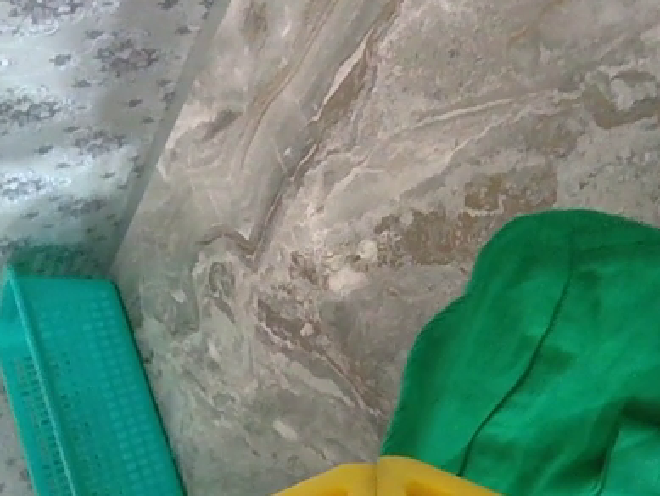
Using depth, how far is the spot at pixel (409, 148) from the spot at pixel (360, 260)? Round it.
About 8cm, straight-line.
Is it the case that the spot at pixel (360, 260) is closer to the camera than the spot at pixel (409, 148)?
nope
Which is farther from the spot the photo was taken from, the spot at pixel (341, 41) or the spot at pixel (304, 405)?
Looks like the spot at pixel (304, 405).
